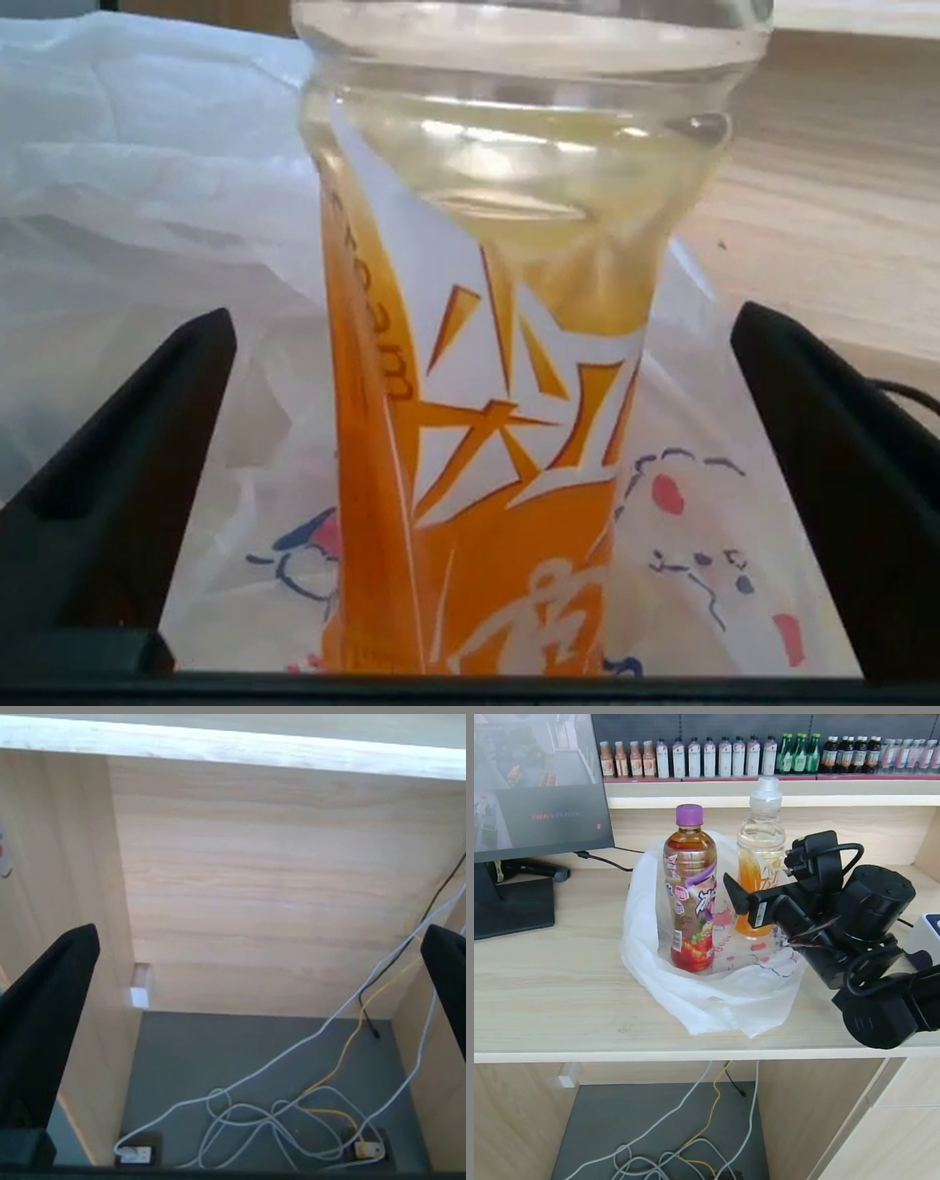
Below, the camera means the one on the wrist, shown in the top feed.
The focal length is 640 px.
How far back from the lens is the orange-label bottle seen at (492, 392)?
9.1 centimetres
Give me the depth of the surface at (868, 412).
9.5 centimetres
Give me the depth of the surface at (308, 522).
21.9 centimetres
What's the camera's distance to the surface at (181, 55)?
17.3 centimetres
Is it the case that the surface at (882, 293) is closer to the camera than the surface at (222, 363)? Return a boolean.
False
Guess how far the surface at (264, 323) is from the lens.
22.9 centimetres
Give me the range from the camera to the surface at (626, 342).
9.3 centimetres
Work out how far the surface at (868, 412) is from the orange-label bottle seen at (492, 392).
5.4 centimetres
